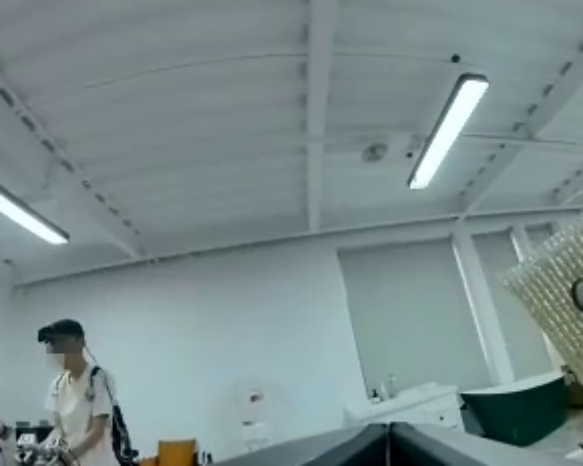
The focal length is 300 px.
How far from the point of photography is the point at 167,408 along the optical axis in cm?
280.4

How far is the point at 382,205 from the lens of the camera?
333.4 centimetres

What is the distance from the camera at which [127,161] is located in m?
2.289

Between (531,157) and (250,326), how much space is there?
3.483 metres

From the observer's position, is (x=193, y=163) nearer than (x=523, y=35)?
No

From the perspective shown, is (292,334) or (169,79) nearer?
(169,79)

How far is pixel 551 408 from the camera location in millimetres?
1986

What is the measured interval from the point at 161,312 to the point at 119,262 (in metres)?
0.725

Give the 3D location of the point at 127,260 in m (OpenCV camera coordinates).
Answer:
(-1.790, 0.253, 3.329)

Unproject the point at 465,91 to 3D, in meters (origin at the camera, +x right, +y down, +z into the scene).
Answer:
(0.935, -0.857, 1.502)

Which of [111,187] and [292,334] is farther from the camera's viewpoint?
[292,334]

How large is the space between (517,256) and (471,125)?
2233 millimetres

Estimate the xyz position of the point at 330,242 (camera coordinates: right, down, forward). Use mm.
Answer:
(434, 98, 3446)

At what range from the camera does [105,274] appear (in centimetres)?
343.0

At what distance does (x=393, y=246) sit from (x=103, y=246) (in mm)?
3233

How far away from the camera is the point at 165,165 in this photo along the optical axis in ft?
7.865

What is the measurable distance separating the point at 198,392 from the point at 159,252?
1488 mm

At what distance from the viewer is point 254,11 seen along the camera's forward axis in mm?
1428

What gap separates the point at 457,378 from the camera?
2.761 m

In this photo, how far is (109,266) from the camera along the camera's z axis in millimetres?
3346

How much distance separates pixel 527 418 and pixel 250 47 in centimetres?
371.5
